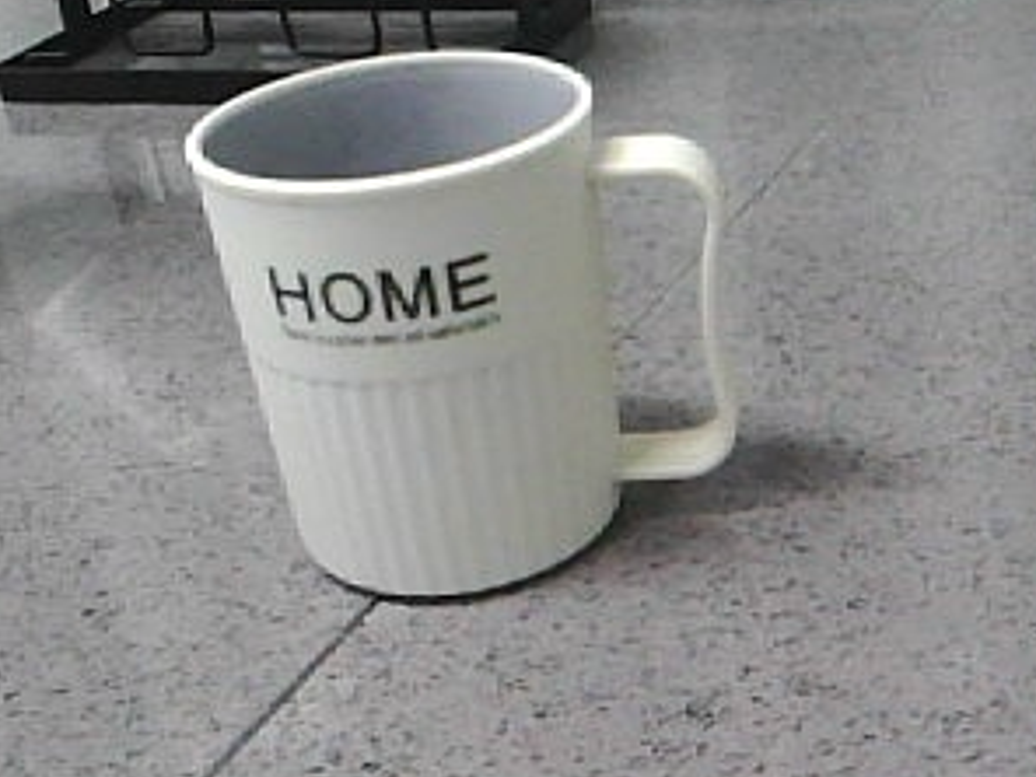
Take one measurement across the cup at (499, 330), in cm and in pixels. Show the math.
Real size ~ 11.5 cm
Edges: (419, 54), (566, 558)
Apparent size = sqrt((566 - 419)**2 + (558 - 54)**2) = 525 px
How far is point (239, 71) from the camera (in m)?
0.683
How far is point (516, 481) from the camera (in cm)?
36.2
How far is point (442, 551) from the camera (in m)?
0.367
